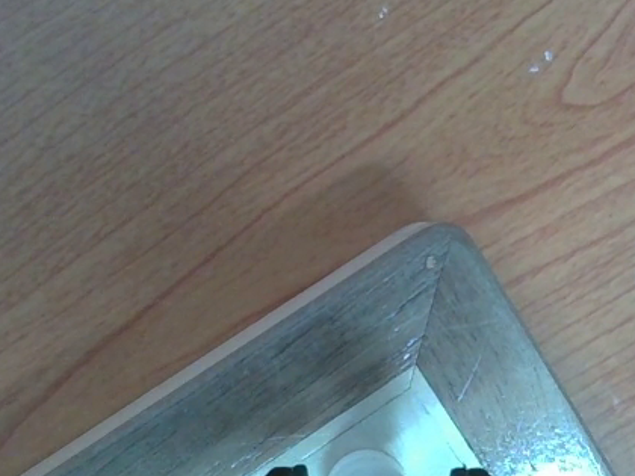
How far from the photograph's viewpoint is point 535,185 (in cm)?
13.4

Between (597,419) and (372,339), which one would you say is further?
(597,419)

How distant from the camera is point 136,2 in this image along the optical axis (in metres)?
0.130

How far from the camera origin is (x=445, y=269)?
0.109 metres

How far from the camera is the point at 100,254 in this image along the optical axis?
0.131m

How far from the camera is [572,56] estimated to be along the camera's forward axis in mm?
134

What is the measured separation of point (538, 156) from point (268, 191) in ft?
0.204

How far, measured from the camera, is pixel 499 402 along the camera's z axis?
0.110m

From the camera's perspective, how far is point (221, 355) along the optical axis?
0.111 m

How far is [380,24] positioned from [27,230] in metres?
0.087

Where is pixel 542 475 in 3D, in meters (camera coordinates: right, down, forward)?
(0.045, 0.048, 0.111)

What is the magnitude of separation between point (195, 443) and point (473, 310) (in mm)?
57

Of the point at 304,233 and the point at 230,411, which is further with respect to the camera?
the point at 304,233

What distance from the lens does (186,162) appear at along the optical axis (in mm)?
131

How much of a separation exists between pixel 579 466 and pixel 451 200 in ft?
0.207

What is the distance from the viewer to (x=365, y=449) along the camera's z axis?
109 mm

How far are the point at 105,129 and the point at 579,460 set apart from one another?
12.0 centimetres

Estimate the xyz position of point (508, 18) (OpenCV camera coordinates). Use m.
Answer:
(0.043, -0.049, 0.133)

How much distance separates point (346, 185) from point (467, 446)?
61 millimetres

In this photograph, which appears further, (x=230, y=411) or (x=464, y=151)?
(x=464, y=151)

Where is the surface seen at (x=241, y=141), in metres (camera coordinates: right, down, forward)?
(-0.016, -0.021, 0.132)
